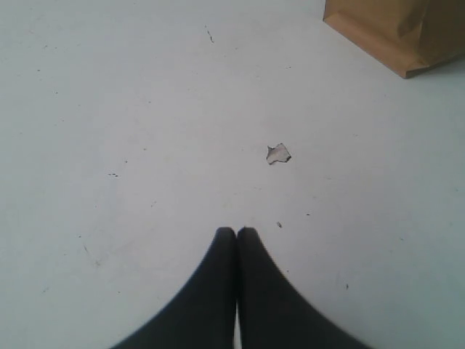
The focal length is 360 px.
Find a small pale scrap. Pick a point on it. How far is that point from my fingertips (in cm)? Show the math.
Where the fingertips would meet: pixel (236, 253), depth: about 12.0 cm
Small pale scrap: pixel (278, 154), depth: about 30.5 cm
Ahead = object depth - fingertip depth = 30.5 - 12.0 = 18.5 cm
Right of the fingertips: about 3.9 cm
Down from the fingertips: about -3.5 cm
Total distance = sqrt(ahead^2 + right^2 + down^2) = sqrt(18.5^2 + 3.9^2 + (-3.5)^2) = 19.2 cm
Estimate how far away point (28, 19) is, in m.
0.510
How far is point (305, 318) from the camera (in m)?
0.068
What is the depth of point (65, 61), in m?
0.429
